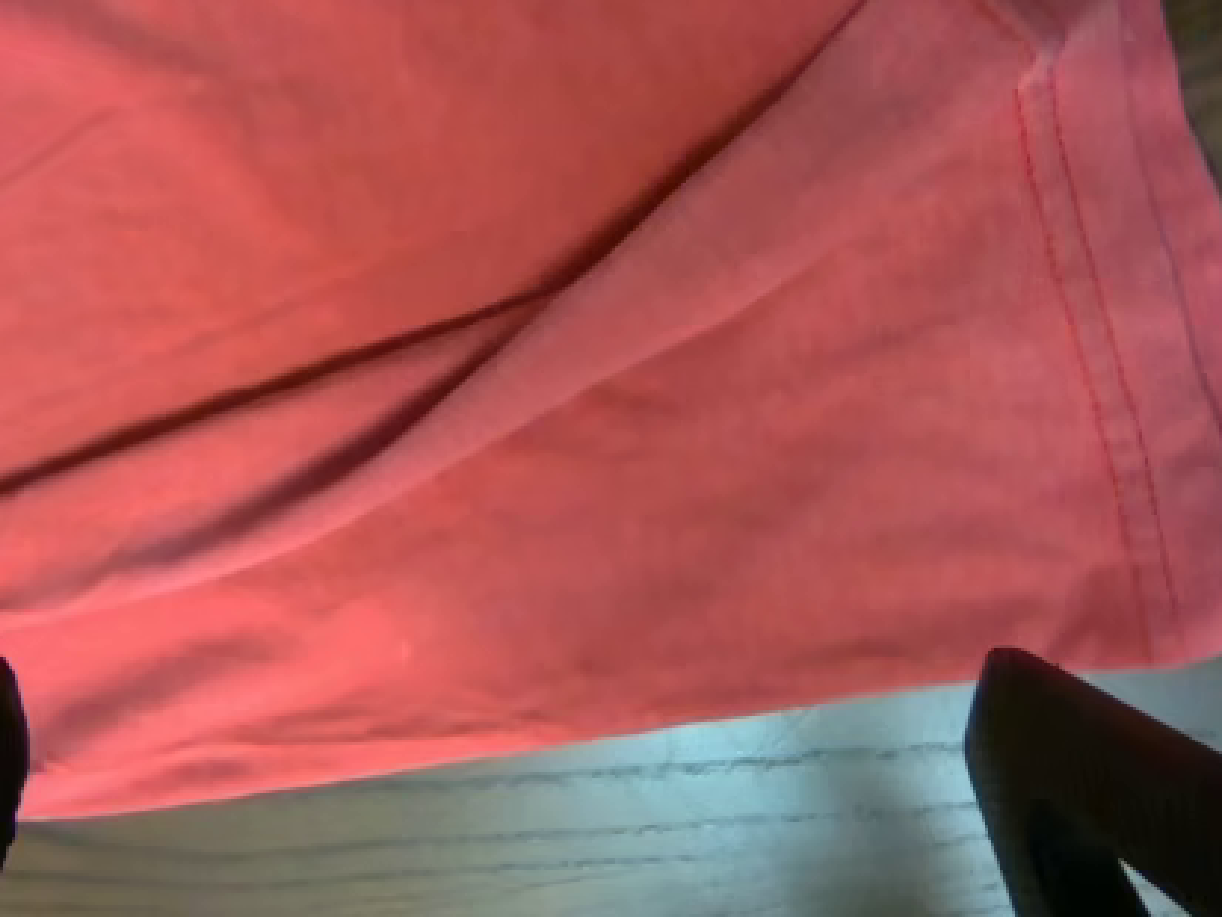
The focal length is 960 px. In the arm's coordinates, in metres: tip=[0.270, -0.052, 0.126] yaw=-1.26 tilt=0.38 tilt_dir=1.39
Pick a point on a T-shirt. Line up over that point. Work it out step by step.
T-shirt: at (427, 306)
Spot straight below the gripper: (695, 391)
Error right in the image ~ -0.068 m
Error up in the image ~ 0.015 m
Image right, in the arm's axes = (cos(yaw), sin(yaw)) = (cos(-1.26), sin(-1.26)) = (0.306, -0.952)
Image up, in the arm's axes = (-sin(yaw), cos(yaw)) = (0.952, 0.306)
Move = error right * image right + error up * image up = -0.068 * (0.306, -0.952) + 0.015 * (0.952, 0.306) = (-0.007, 0.069) m
New position = tip + move = (0.270, -0.052) + (-0.007, 0.069) = (0.263, 0.017) m
Distance to move = sqrt((-0.007)**2 + 0.069**2) = 0.069 m
Already lined up (within 0.02 m)? 0.069 >= 0.02, so no
